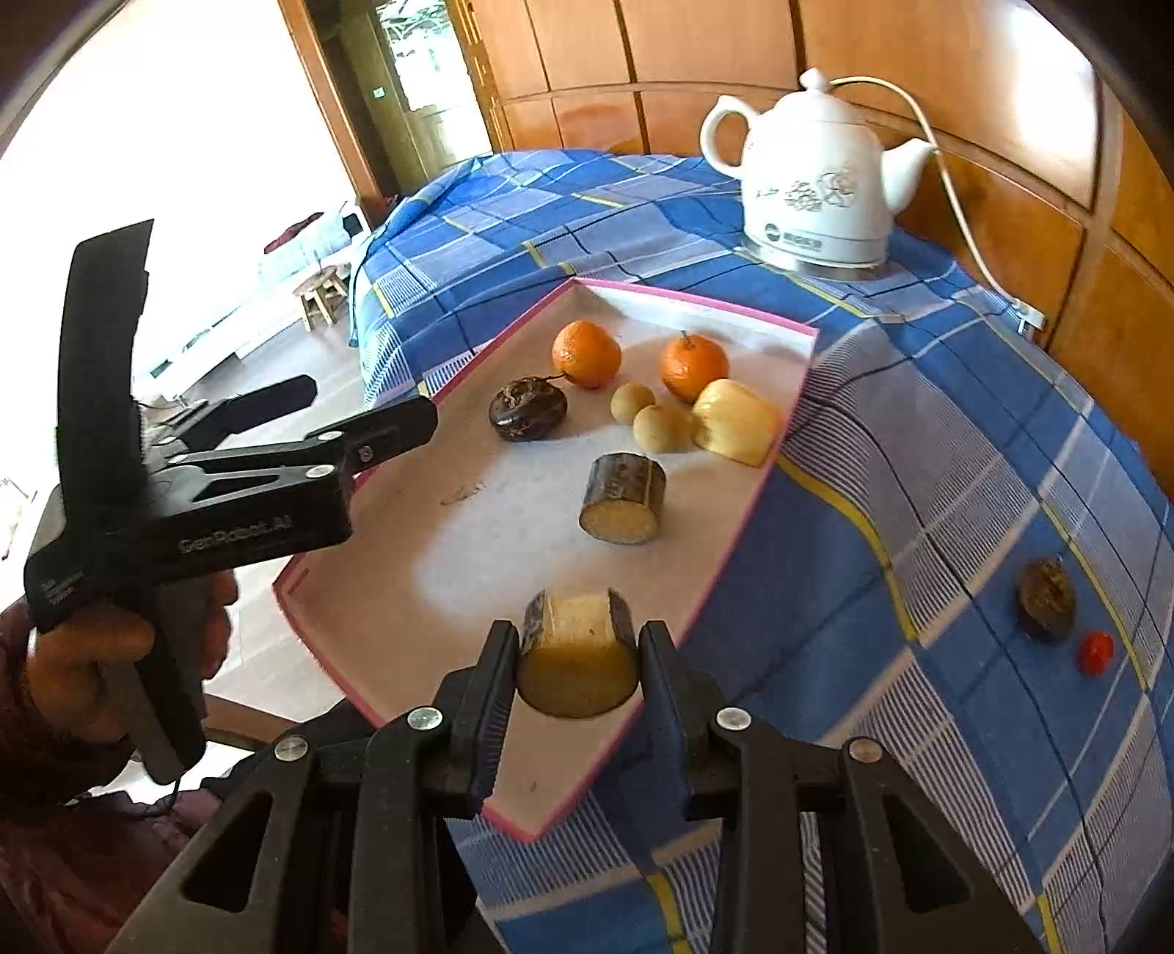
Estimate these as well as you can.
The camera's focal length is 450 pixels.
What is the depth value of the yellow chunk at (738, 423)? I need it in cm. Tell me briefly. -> I'd say 21.0 centimetres.
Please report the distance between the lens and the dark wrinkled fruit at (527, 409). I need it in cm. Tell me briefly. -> It's 24.0 centimetres away.
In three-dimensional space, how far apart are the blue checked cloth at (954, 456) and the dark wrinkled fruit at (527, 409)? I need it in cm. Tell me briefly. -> Estimated: 26.1 centimetres.
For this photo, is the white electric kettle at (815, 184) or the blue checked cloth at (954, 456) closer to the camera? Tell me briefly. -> Should be the blue checked cloth.
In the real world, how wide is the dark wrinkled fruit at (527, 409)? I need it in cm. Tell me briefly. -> It's about 4.6 centimetres across.
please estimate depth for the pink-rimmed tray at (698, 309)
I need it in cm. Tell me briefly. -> 27.6 centimetres, roughly.
